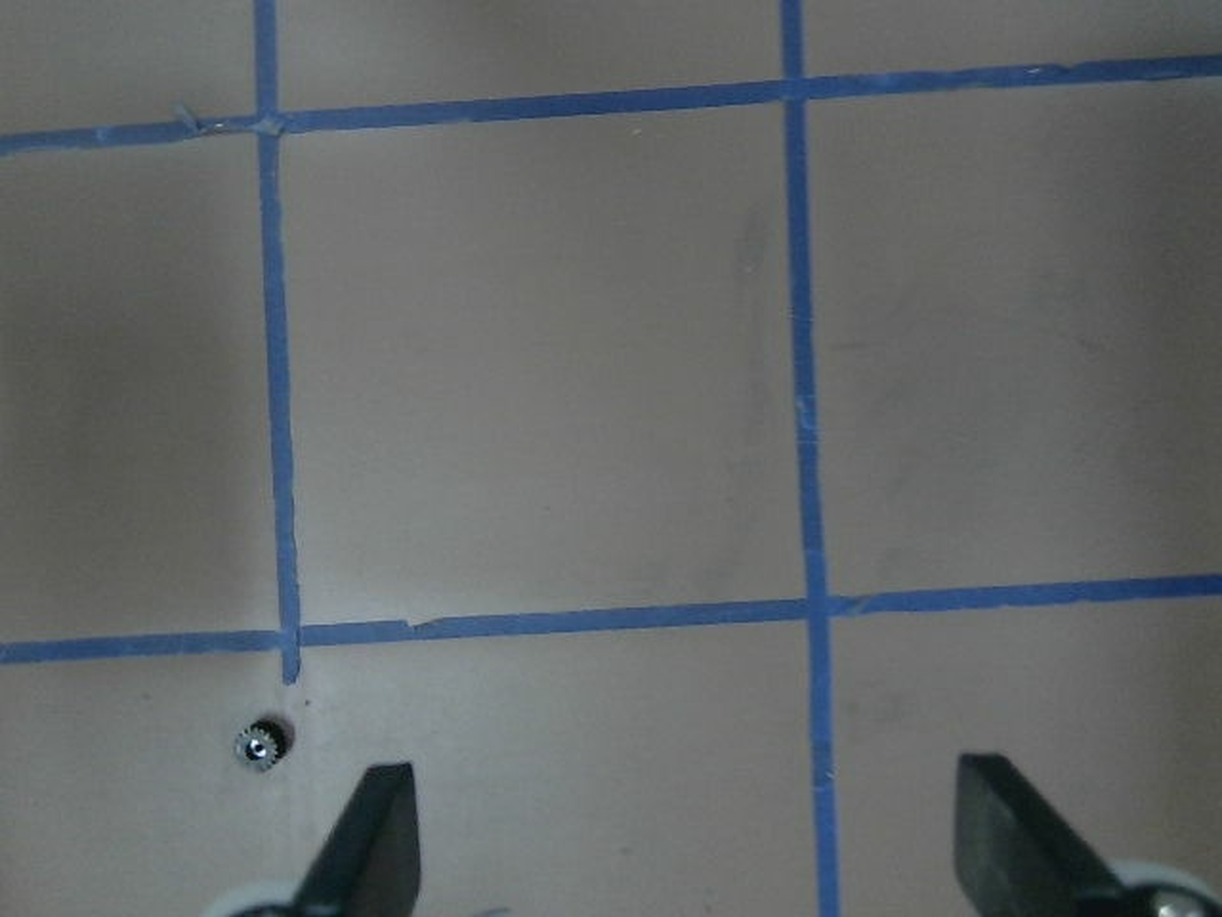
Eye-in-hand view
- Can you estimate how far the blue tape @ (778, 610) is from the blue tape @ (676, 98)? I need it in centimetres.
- 24.1 cm
